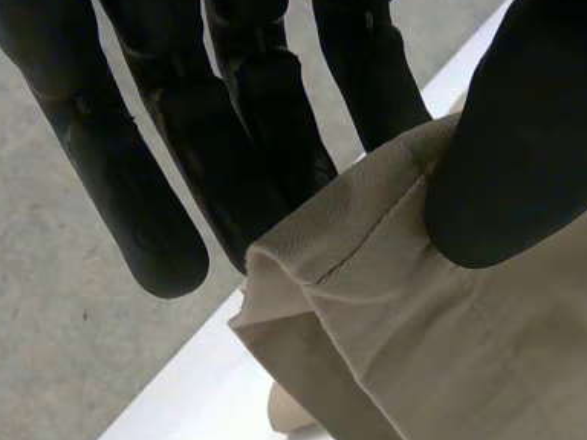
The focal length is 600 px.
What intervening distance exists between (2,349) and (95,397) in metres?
0.106

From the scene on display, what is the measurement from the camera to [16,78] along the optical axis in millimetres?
616

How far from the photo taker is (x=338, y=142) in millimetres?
740

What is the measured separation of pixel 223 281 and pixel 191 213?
0.086 meters

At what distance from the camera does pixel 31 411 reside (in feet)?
2.029

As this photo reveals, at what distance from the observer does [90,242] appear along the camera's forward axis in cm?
64.0

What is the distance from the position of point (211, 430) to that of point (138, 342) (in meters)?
0.239

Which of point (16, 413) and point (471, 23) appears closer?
point (16, 413)

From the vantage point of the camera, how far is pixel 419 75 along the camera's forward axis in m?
0.779

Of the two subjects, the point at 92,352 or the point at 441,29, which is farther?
the point at 441,29

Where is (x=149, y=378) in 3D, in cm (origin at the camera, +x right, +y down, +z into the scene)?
(-16.0, 17.6, 66.1)

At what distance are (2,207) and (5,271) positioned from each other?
0.209 ft

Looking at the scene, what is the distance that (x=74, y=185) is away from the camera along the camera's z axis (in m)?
0.634

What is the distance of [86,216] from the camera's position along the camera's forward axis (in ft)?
2.094

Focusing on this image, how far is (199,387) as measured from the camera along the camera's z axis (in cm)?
53.4

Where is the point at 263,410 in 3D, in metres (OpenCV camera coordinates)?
(-0.021, 0.132, 0.407)

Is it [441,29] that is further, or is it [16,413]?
[441,29]

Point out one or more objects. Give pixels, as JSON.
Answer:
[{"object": "leg hem", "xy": [358, 232]}]
